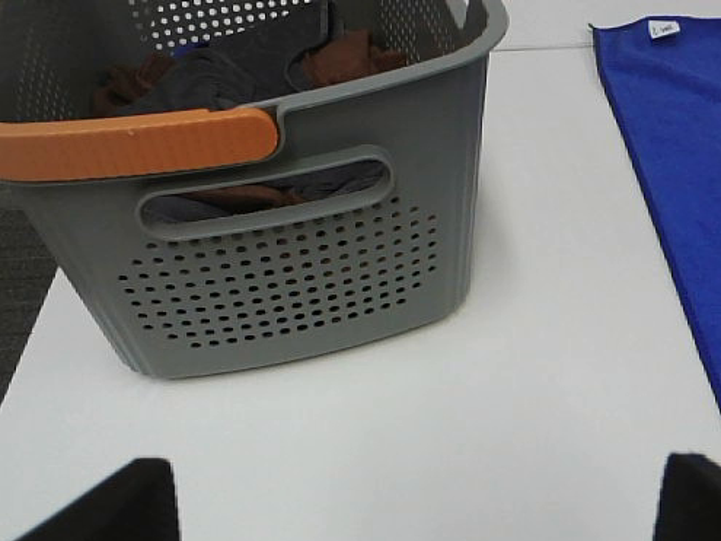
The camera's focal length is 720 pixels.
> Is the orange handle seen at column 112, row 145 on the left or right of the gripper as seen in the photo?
left
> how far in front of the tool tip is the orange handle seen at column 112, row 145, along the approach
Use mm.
206 mm
